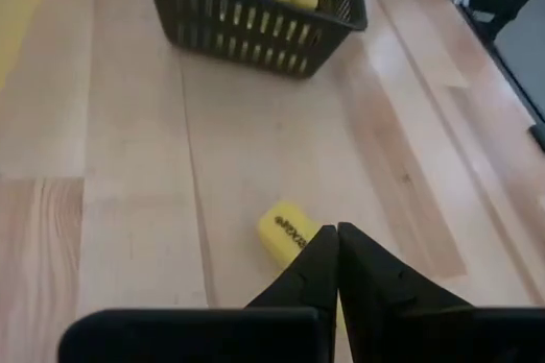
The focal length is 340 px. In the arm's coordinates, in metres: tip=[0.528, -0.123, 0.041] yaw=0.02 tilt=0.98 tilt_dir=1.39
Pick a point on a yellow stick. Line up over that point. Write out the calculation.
Yellow stick: pixel (290, 233)
Going straight down, the gripper lands at: (300, 281)
Error right in the picture ≈ -0.008 m
Error up in the picture ≈ 0.016 m
Picture right, in the arm's axes = (cos(yaw), sin(yaw)) = (cos(0.02), sin(0.02)) = (1.000, 0.020)
Picture up, in the arm's axes = (-sin(yaw), cos(yaw)) = (-0.020, 1.000)
Move = error right × picture right + error up × picture up = -0.008 × (1.000, 0.020) + 0.016 × (-0.020, 1.000) = (-0.008, 0.016) m
New position = tip + move = (0.528, -0.123) + (-0.008, 0.016) = (0.520, -0.107) m
Distance to move = √((-0.008)² + 0.016²) = 0.018 m
Already lined up (within 0.02 m)? 0.018 < 0.02, so yes
